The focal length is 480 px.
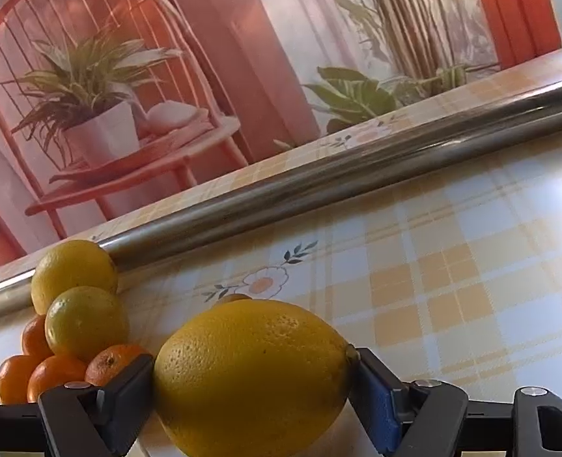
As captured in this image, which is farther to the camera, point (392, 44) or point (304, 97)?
point (304, 97)

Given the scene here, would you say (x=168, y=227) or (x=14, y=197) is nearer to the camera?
(x=168, y=227)

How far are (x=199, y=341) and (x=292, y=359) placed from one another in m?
0.024

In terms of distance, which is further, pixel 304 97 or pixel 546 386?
pixel 304 97

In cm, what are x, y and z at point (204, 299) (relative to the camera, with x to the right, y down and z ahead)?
(-4.3, 4.0, 26.9)

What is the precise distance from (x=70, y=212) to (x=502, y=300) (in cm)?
83.3

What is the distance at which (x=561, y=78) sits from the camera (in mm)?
313

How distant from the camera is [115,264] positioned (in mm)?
328

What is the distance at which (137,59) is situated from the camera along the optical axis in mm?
678

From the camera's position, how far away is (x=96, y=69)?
27.17 inches

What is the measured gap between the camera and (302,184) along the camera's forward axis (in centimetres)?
28.9

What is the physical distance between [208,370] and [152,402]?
0.019 meters

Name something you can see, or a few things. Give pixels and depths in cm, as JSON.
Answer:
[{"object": "large lemon", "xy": [252, 378], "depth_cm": 11.6}]

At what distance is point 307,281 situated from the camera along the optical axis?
244 mm

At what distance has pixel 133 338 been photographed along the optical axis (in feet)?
0.882

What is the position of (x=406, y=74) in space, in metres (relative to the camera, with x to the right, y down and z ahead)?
(0.173, -0.212, 0.635)

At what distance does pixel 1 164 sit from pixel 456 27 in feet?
2.641

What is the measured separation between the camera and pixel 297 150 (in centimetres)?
41.8
